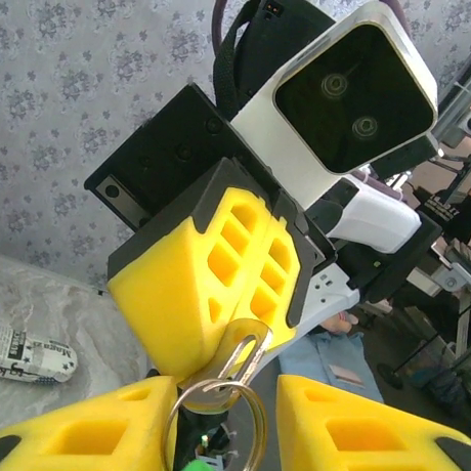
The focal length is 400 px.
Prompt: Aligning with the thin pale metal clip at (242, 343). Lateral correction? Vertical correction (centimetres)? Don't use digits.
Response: zero centimetres right / one centimetre up

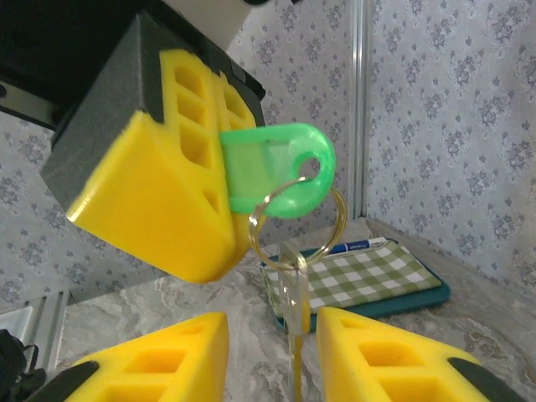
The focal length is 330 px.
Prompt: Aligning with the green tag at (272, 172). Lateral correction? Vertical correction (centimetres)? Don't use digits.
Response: zero centimetres left / four centimetres up

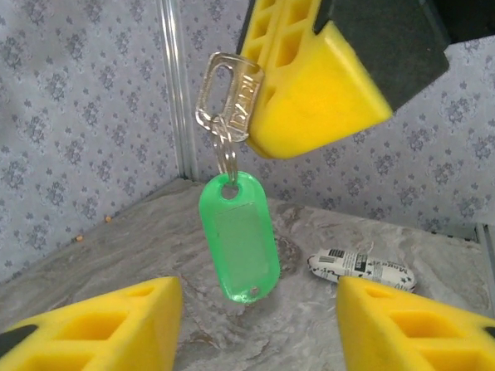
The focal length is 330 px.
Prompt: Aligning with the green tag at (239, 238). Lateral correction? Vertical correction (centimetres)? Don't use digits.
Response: one centimetre left / one centimetre up

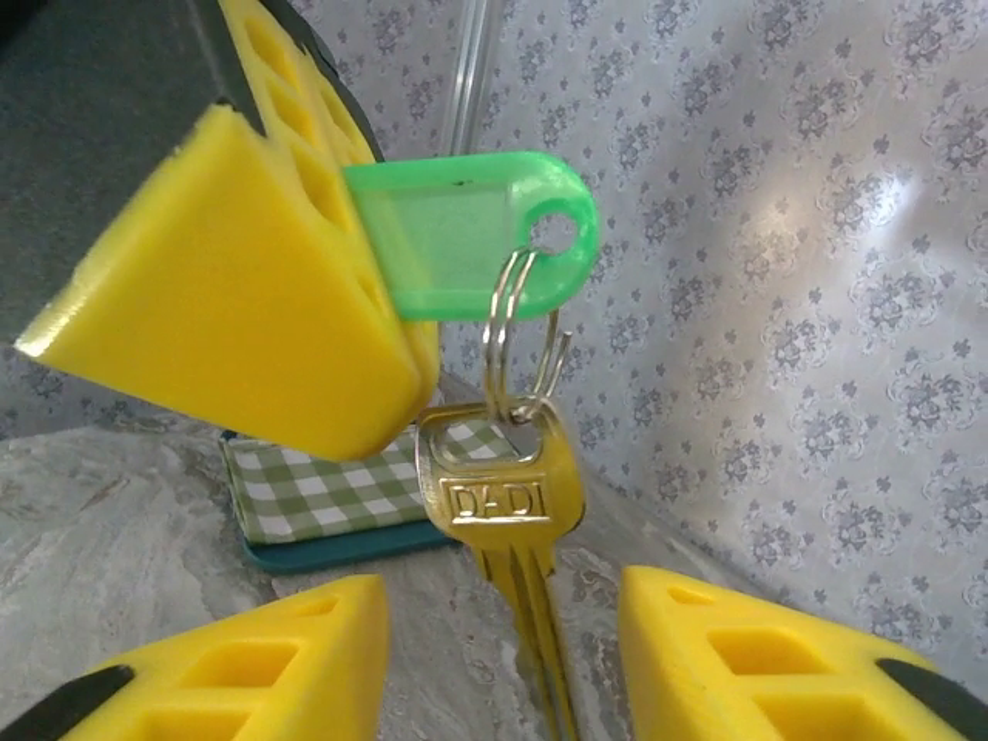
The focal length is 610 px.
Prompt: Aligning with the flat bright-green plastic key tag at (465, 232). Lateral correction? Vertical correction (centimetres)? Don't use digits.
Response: zero centimetres left / five centimetres up

